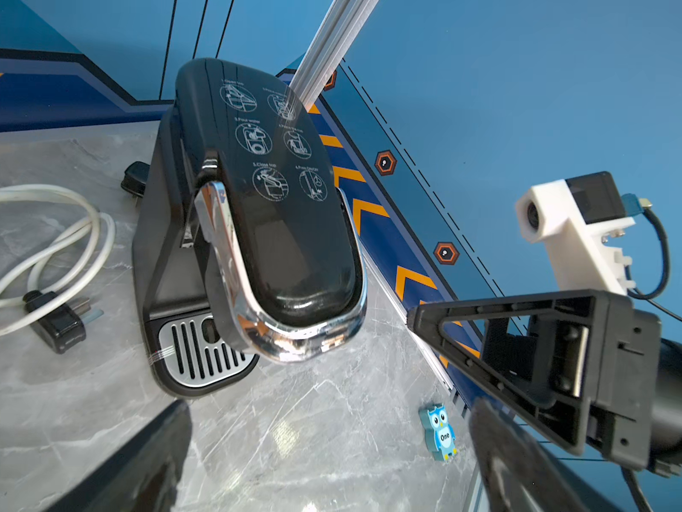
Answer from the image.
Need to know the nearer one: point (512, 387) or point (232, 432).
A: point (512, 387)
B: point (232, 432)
A
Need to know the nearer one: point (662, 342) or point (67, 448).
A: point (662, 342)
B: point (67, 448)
A
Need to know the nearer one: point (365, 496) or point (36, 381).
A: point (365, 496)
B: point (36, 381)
B
